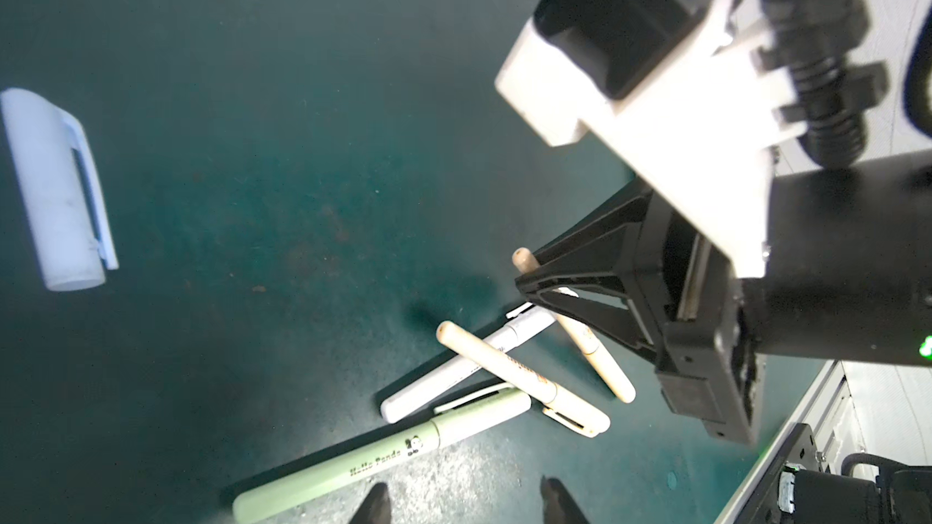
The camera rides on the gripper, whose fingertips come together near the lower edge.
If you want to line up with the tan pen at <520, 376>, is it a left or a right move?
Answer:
right
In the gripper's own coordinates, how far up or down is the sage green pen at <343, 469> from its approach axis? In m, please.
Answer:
down by 0.036 m
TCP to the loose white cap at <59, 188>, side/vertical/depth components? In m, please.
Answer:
left by 0.124 m, up by 0.064 m, forward by 0.056 m
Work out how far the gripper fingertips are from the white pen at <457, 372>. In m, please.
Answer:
approx. 0.089 m
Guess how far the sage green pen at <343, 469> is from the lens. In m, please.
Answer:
approx. 0.147 m
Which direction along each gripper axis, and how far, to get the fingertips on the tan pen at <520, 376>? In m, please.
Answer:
right by 0.030 m, down by 0.032 m, forward by 0.090 m
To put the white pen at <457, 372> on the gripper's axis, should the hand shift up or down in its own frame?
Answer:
down
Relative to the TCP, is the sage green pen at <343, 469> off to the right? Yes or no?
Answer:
no
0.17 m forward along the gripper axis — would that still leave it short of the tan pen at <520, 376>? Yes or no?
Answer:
no
